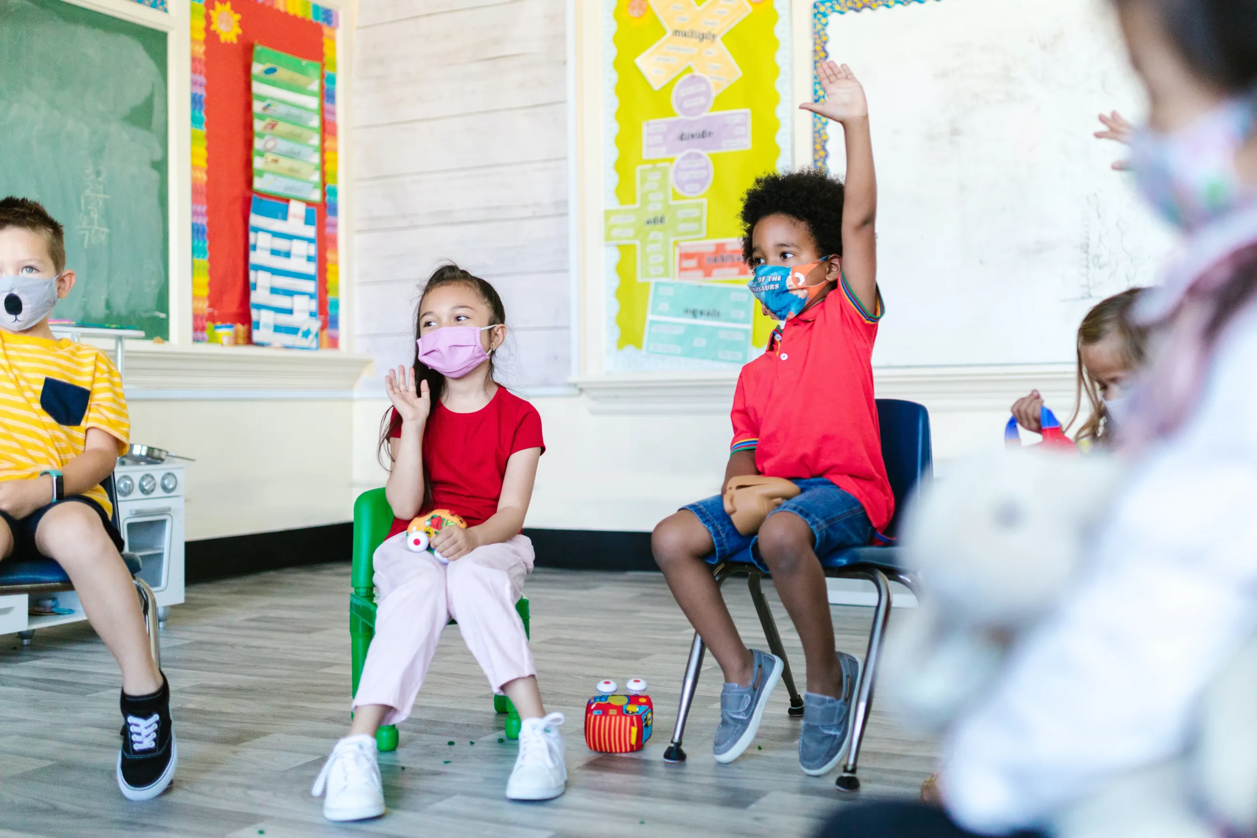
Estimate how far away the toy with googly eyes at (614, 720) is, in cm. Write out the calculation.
Edges: (609, 679), (609, 753)
Physical span ≈ 12.6 cm
Apparent span = 753 − 679 = 74 px
Focal length ≈ 1170 px
Depth = focal length × physical span ÷ apparent span = 1170 × 12.6 ÷ 74 = 199.2 cm
